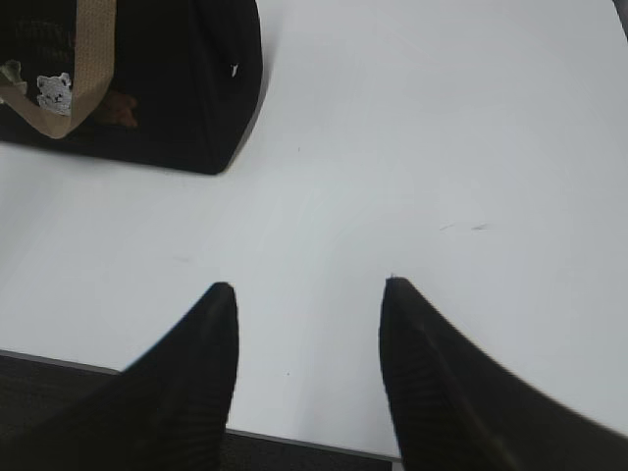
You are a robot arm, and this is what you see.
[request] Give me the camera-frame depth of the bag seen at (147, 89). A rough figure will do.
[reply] Maybe 36 cm.
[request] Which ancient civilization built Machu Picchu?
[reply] The Inca
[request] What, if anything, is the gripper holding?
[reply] The gripper isn't holding anything.
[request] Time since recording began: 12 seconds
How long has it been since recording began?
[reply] It has been 12 seconds.
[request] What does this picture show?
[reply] A gripper's two dark fingers are over a mostly bare white tabletop, with a black bag with a tan strap and small animal decorations at the upper left.
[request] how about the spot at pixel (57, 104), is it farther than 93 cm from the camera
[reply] no
